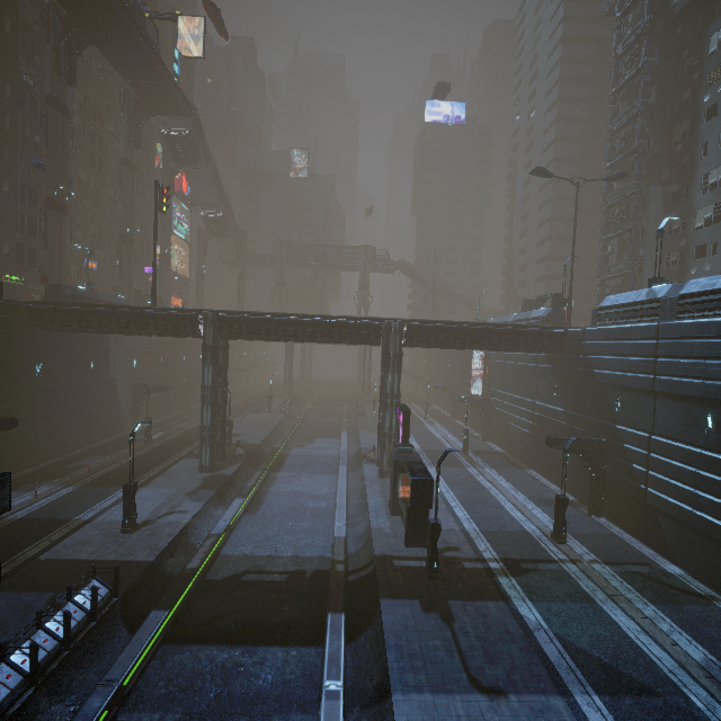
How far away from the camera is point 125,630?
13219mm

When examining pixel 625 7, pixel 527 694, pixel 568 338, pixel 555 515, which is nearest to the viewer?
pixel 527 694

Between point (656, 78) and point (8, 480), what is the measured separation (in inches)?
2196

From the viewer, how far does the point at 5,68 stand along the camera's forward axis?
112 ft

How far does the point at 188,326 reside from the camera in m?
26.0

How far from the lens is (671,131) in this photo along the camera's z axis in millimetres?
35094

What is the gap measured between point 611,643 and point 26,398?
118ft

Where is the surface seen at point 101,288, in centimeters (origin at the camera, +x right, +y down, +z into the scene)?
(-3555, -984, 4956)

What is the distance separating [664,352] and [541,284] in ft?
141

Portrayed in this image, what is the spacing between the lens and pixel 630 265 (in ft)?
119

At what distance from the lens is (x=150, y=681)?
1163 cm

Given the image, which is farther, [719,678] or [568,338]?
[568,338]

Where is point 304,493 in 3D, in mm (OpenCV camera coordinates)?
(-4128, 9883, 26688)

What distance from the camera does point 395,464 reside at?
21.4 m

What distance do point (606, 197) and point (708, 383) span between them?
32883mm

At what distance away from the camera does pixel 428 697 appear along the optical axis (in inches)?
407

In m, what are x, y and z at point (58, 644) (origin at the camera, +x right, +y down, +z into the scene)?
(-9.43, 8.86, 11.23)

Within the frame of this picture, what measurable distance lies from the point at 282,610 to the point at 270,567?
10.0 ft

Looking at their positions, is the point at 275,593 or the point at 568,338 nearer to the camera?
the point at 275,593

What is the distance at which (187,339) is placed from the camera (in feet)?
169

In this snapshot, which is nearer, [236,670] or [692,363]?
[236,670]

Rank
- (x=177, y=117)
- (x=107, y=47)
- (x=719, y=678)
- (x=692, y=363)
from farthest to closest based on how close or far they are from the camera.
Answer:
(x=177, y=117)
(x=107, y=47)
(x=692, y=363)
(x=719, y=678)

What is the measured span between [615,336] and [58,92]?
163 feet
